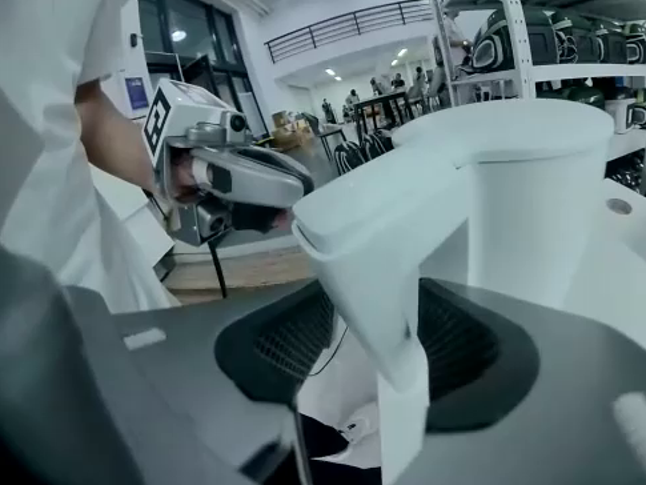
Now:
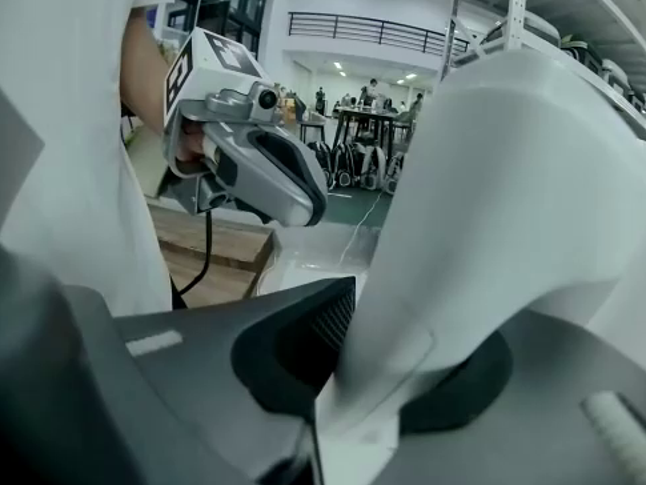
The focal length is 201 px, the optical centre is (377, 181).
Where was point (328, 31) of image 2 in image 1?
[307, 44]
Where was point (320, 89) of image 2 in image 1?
[324, 101]
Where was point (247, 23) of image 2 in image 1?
[231, 68]
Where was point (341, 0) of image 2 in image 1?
[307, 11]
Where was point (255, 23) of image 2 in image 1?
[238, 65]
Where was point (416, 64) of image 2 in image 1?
[402, 38]
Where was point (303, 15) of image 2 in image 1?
[278, 40]
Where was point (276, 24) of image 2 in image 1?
[258, 58]
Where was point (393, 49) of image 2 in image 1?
[375, 34]
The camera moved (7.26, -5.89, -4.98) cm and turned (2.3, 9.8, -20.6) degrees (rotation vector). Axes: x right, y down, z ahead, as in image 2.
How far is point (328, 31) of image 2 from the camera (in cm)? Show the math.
In image 1: (307, 44)
Lens distortion: too large to triangulate
Depth by eye ≈ 545.7 cm
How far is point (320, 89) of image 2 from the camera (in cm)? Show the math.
In image 1: (324, 101)
Lens distortion: small
With the camera's turn undone = (324, 101) rotated by (-2.3, -9.8, 20.6) degrees = (319, 86)
Parallax in y = 86 − 89 = -3 px, too small to triangulate
Depth by eye ≈ 636.0 cm
